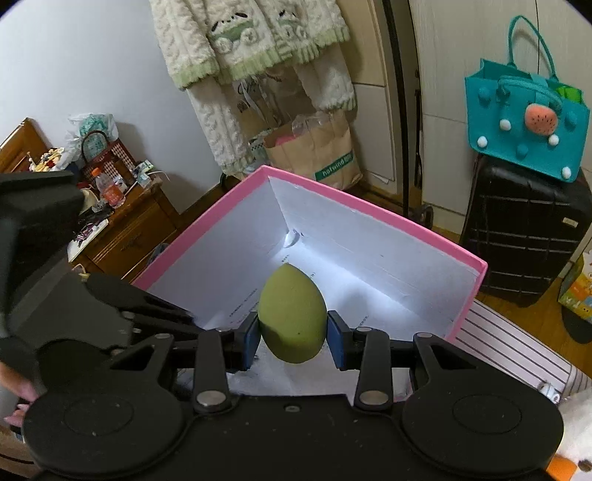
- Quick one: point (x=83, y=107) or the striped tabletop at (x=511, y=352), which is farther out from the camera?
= point (x=83, y=107)
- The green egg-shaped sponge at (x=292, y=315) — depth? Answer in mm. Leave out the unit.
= 126
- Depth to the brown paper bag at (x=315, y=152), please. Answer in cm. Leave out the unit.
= 92.2
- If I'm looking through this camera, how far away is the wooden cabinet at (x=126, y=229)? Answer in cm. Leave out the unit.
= 90.2
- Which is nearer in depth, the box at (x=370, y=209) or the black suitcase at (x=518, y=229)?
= box
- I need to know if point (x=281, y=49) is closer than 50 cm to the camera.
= No.
